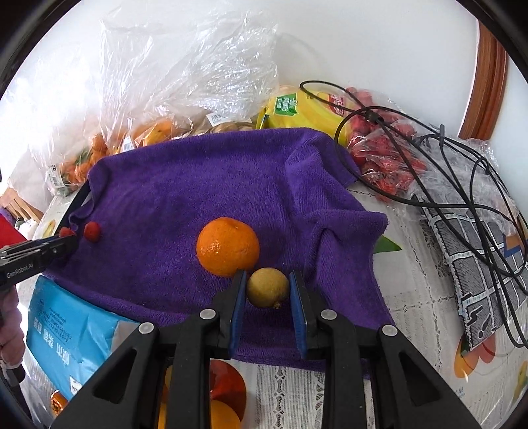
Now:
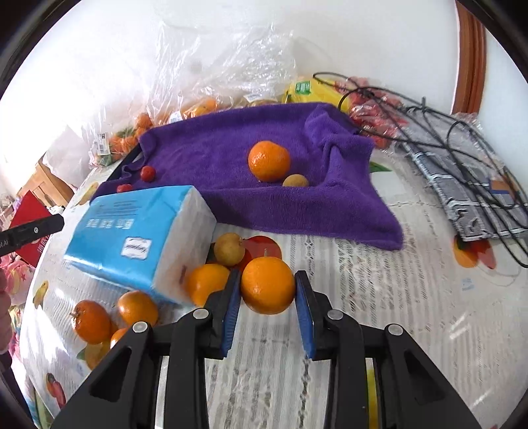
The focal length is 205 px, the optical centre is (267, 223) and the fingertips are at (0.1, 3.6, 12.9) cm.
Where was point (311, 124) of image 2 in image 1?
[295, 171]
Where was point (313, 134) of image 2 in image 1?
[297, 190]
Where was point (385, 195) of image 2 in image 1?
[388, 294]
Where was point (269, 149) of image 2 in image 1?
[226, 235]
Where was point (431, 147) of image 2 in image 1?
[453, 207]
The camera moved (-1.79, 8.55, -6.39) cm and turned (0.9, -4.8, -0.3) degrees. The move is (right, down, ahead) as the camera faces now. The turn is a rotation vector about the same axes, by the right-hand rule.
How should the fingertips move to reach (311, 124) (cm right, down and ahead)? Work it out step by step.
Match in image 1: (295, 171)
Lens distortion: too large to triangulate
Depth by eye ≈ 23.5 cm
Right of the camera ≈ 5.7 cm
Down from the camera ≈ -12.8 cm
Offset = (right, down, depth) - fingertips = (5.7, -12.8, 23.5) - (0.1, 3.6, 12.9) = (5.6, -16.4, 10.6) cm
Between the fingers? no
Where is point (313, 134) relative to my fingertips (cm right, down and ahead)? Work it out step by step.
Match in image 1: (297, 190)
Lens distortion: too large to triangulate
Depth by eye ≈ 22.9 cm
Right of the camera ≈ 5.7 cm
Down from the camera ≈ -11.0 cm
Offset = (right, down, depth) - fingertips = (5.7, -11.0, 22.9) - (0.1, 3.6, 12.9) = (5.6, -14.6, 10.0) cm
Between the fingers? no
